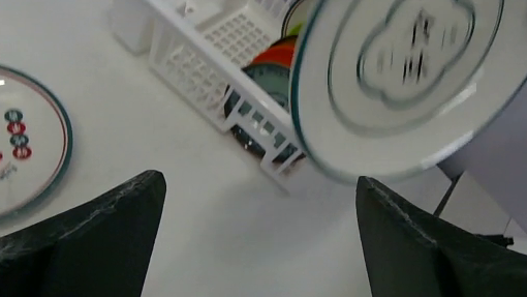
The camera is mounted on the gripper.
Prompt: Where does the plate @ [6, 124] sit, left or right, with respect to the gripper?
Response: left

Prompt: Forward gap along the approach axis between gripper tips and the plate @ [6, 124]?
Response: 0.208m

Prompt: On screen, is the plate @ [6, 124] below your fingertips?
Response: no

